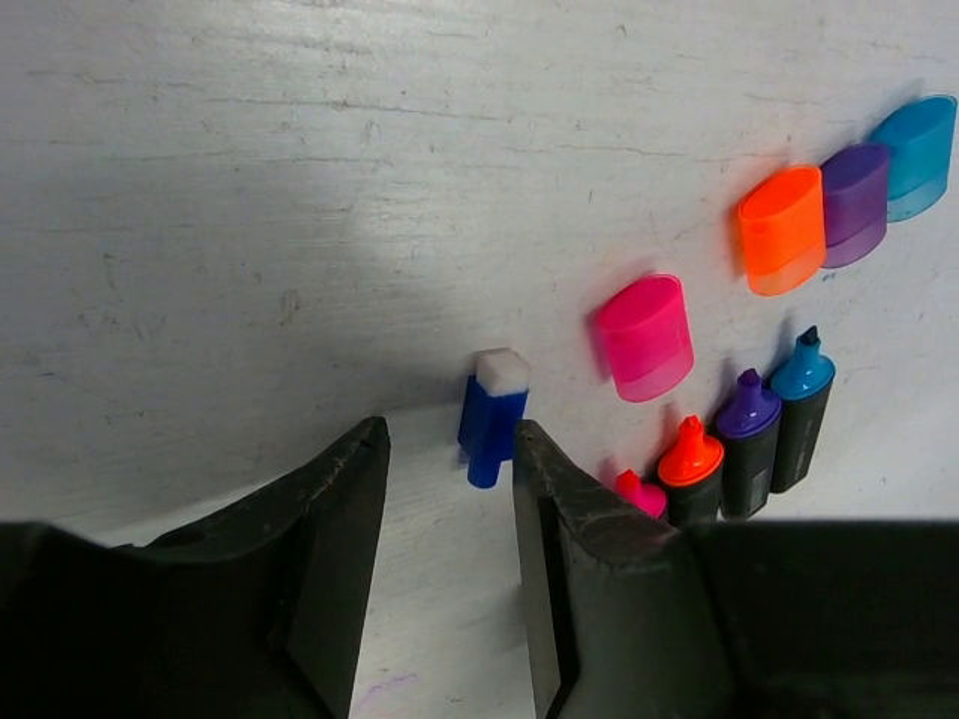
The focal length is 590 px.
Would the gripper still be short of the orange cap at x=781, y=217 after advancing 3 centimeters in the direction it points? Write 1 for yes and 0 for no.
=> 1
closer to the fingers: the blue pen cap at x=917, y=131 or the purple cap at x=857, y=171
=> the purple cap
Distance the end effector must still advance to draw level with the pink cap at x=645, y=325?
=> ~2.6 centimeters
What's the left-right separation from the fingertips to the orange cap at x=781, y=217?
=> 9.2 centimeters right
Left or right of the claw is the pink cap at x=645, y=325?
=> right
